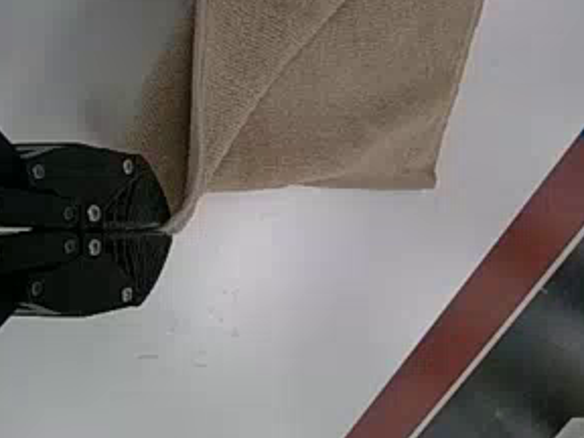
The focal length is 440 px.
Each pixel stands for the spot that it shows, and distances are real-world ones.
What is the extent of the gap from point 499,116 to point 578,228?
2.699 metres

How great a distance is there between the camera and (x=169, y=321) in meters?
0.329

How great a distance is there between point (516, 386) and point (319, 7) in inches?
159.59

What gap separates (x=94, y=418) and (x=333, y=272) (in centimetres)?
22.1

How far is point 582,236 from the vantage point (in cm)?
265.8

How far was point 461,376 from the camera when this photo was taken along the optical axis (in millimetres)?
2857

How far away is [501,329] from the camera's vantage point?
2791 mm

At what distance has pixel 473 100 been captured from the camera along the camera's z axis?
14.23 inches

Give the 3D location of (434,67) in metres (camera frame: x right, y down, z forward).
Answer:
(0.102, -0.108, 0.309)

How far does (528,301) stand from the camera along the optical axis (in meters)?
2.764

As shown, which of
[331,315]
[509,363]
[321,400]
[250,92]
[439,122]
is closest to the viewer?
[250,92]

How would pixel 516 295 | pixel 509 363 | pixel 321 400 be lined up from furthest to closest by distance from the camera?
pixel 509 363 → pixel 516 295 → pixel 321 400

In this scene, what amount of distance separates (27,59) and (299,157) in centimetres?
15.0

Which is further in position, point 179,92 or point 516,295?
point 516,295

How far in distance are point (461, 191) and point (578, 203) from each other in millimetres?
2476

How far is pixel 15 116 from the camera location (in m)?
0.223

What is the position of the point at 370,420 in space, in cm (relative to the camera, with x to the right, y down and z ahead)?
(45.8, 118.1, 252.3)

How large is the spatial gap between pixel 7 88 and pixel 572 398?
605.0cm

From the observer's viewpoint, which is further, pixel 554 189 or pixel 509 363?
pixel 509 363

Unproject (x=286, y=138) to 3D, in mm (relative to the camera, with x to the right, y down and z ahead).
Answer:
(-3, -50, 279)

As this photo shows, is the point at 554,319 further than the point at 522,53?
Yes

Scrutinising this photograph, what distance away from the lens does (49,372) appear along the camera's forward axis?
0.302 meters

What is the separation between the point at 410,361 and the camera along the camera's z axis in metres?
2.394
